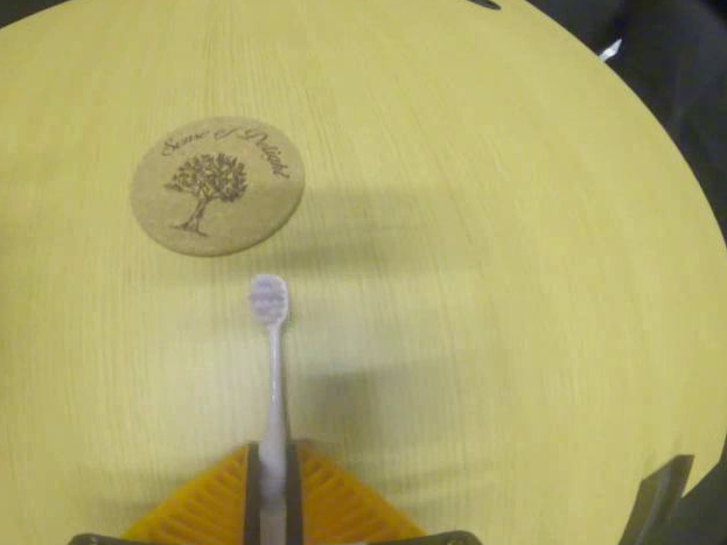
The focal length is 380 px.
Measured point to point, the toothbrush at (x=270, y=301) and the table at (x=456, y=214) are 5 inches apart.
Measured point to point, the surface at (x=440, y=294) and the coaster at (x=217, y=186) are 5 inches apart.
Taking depth into account, the surface at (x=291, y=12) and the surface at (x=158, y=79) are 6 inches apart.
The z-distance from the camera to the table at (x=456, y=214) is 8 inches.
The scene depth at the toothbrush at (x=270, y=301) is 6 inches.
